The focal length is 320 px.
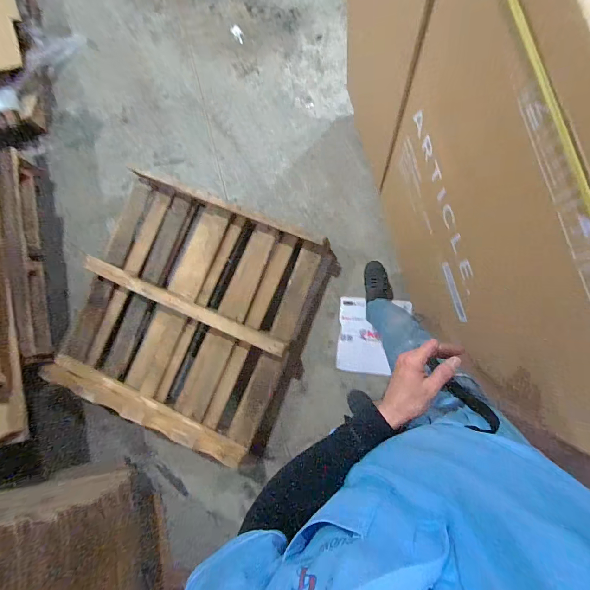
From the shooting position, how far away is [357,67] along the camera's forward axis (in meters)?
1.15

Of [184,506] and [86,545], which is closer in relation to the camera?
[86,545]

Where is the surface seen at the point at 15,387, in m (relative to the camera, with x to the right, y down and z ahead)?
(-1.139, 0.375, 1.309)

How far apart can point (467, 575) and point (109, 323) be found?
170.5 cm

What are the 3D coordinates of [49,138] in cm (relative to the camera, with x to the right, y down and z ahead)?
(-126.9, -80.8, 166.2)

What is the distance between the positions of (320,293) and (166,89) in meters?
1.30

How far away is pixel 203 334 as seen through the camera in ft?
4.87

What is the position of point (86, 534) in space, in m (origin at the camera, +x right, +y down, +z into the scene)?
(-0.743, 0.856, 1.146)

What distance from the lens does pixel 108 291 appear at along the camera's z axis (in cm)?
155.1

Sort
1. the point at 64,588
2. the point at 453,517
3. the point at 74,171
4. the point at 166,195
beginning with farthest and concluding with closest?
the point at 74,171 → the point at 166,195 → the point at 64,588 → the point at 453,517

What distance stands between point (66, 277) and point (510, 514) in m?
2.01

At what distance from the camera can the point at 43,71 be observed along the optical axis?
1.64m

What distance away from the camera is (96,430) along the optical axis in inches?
59.08

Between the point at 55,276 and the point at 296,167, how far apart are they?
1.35 m

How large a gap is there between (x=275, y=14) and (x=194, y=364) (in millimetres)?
1740

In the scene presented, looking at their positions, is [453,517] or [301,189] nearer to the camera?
[453,517]

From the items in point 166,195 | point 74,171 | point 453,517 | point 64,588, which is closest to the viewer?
point 453,517

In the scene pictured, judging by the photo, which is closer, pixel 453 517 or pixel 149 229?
pixel 453 517

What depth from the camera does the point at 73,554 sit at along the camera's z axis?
1.09 m

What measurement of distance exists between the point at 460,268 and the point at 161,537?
165.2 centimetres

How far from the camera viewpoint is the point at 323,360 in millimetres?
1486

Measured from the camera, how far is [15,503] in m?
1.34

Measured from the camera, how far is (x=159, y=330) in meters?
1.50
